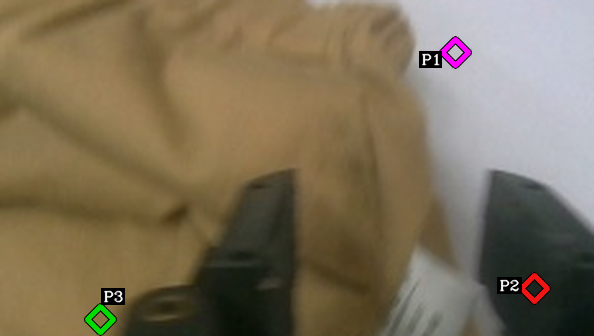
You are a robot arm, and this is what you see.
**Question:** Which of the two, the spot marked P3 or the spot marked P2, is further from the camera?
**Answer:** the spot marked P3

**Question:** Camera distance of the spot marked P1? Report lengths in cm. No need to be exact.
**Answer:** 21 centimeters

